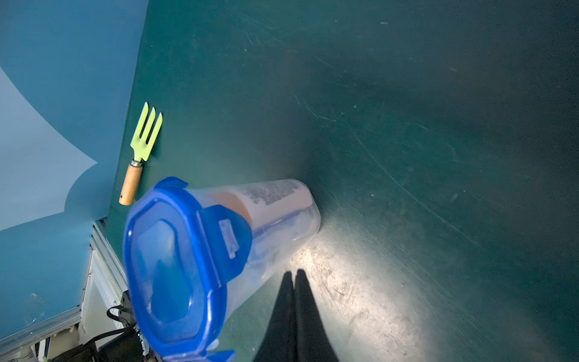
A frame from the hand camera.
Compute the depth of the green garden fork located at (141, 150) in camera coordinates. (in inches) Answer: 15.7 in
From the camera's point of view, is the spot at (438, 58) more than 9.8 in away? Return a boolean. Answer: false
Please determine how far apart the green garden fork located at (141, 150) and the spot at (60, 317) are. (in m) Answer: 0.581 m
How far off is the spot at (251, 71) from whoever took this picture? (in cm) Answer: 26.7 cm
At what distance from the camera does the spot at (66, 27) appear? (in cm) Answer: 34.9 cm
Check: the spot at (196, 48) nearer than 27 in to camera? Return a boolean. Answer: true
